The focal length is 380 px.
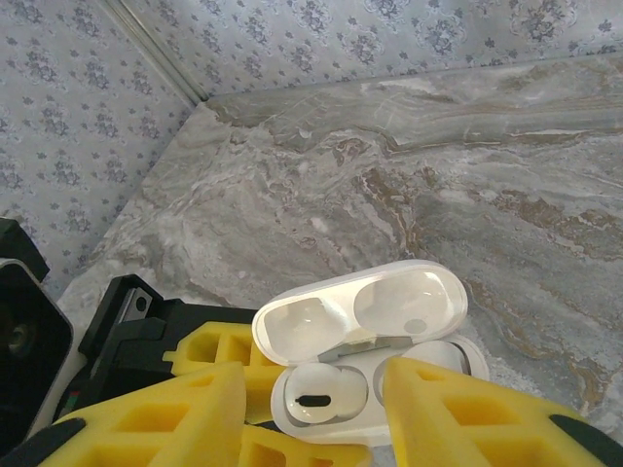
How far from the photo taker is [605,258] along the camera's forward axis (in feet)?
0.984

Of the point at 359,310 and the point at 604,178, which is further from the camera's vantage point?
the point at 604,178

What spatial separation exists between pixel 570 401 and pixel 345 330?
24.9 cm

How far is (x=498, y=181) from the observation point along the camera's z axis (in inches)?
14.98

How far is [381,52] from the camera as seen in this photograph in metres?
0.555

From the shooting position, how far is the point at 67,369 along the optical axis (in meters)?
0.130

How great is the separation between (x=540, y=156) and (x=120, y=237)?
2.061 feet

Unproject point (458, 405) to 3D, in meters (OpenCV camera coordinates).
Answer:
(0.027, 0.032, 0.071)

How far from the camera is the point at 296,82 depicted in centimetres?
68.2

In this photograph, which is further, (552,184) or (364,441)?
(552,184)

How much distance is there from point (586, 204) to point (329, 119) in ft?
1.149

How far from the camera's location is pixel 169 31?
712 mm

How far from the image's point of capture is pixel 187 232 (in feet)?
1.875

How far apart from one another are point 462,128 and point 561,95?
4.01 inches

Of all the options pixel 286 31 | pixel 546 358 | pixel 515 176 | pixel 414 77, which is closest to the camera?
pixel 546 358

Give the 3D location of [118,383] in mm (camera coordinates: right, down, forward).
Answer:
(-64, 49, 124)

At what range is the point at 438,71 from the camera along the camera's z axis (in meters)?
0.524

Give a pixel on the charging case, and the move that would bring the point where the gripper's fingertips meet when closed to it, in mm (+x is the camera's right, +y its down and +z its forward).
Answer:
(362, 309), offset (12, -15, 9)
